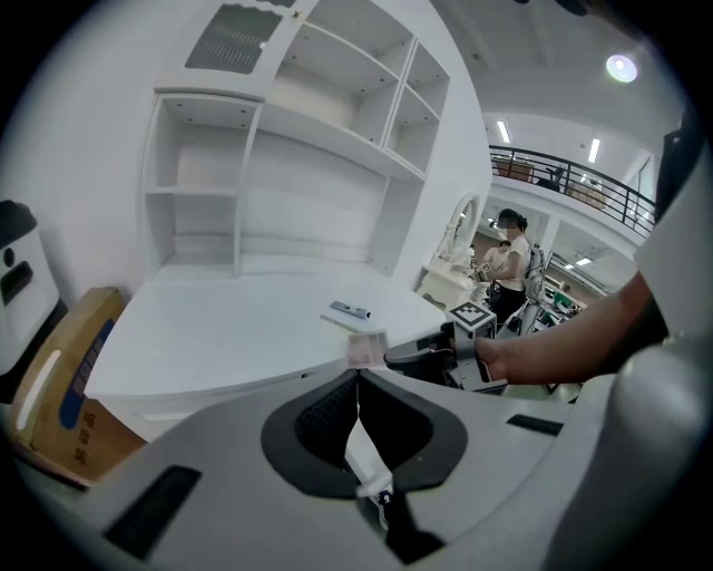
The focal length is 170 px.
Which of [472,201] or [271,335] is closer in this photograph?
[271,335]

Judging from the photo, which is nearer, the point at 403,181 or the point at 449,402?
the point at 449,402

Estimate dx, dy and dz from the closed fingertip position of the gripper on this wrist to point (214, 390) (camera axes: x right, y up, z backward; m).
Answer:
(-0.219, -0.102, -0.075)

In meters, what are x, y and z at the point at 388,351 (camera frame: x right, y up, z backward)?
(0.056, -0.110, -0.274)

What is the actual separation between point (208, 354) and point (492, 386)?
432mm

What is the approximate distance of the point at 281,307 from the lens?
0.41 meters

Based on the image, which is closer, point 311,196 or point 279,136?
point 279,136

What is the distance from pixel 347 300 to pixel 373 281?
10.25 inches

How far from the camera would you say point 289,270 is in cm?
61.2

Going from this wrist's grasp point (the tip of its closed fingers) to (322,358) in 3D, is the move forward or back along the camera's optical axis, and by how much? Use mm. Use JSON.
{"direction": "forward", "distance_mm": 193}

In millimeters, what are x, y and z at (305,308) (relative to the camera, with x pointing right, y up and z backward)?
(-131, -56, -433)

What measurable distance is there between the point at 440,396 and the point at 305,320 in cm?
36.4

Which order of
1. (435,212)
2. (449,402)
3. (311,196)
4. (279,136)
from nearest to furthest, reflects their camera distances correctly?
(449,402), (279,136), (311,196), (435,212)

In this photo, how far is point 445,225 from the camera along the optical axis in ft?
4.64

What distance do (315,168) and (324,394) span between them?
81.5 cm

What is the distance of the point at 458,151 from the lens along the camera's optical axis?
1.03m

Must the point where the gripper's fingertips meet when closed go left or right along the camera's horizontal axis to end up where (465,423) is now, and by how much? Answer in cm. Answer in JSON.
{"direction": "right", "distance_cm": 2.9}

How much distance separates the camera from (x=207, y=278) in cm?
41.0

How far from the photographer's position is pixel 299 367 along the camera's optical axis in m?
0.27

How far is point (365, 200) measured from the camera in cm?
84.3

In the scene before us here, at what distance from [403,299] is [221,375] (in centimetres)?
62.4

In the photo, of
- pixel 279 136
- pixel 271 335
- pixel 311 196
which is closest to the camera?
pixel 271 335

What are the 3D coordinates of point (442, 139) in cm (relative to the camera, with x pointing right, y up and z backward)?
(61.9, 104.5, -89.2)

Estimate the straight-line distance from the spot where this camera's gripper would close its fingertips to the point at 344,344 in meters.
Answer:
0.26

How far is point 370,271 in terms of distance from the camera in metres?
0.88

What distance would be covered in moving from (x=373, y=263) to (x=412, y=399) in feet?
3.11

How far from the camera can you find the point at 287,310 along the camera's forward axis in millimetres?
403
